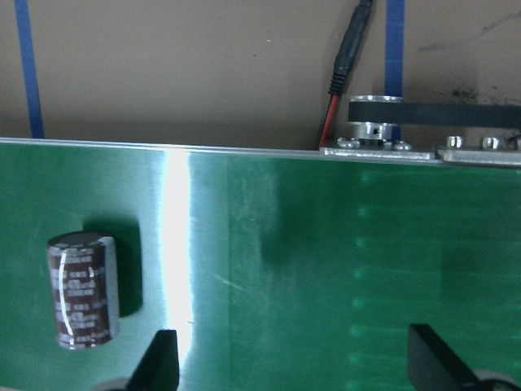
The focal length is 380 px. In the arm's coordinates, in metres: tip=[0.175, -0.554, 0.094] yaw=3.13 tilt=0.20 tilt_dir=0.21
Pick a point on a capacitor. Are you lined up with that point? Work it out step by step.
Capacitor: at (80, 257)
Where the gripper would land: (297, 306)
Offset right in the picture ≈ -0.103 m
Offset up in the picture ≈ 0.028 m
Picture right, in the arm's axes = (cos(yaw), sin(yaw)) = (cos(3.13), sin(3.13)) = (-1.000, 0.012)
Picture up, in the arm's axes = (-sin(yaw), cos(yaw)) = (-0.012, -1.000)
Move = offset right · picture right + offset up · picture up = -0.103 · (-1.000, 0.012) + 0.028 · (-0.012, -1.000) = (0.103, -0.029) m
Goal = tip + move = (0.175, -0.554) + (0.103, -0.029) = (0.278, -0.583) m
Distance to move = √(0.103² + (-0.029)²) = 0.107 m
Lined up (within 0.02 m)? 0.107 ≥ 0.02, so no
